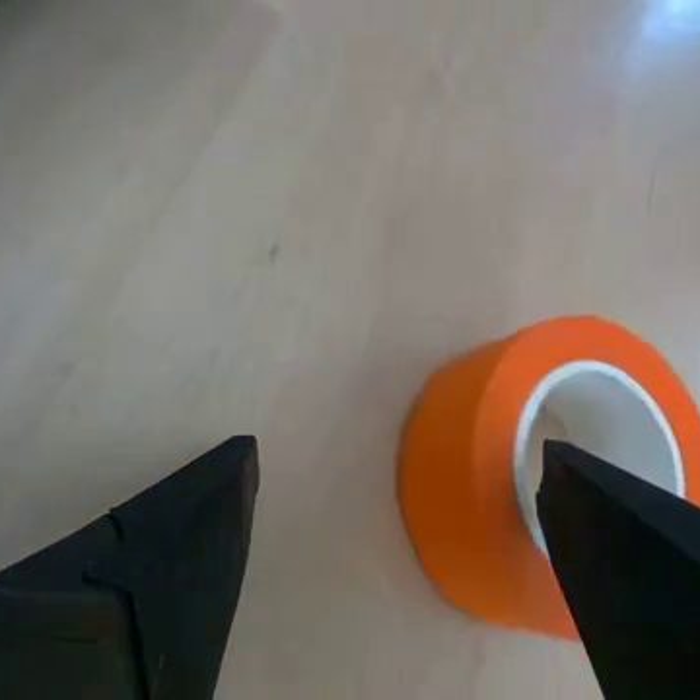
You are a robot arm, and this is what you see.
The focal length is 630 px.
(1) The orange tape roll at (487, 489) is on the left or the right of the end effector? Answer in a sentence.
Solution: Horizontally, the orange tape roll at (487, 489) is offset from the gripper to the right.
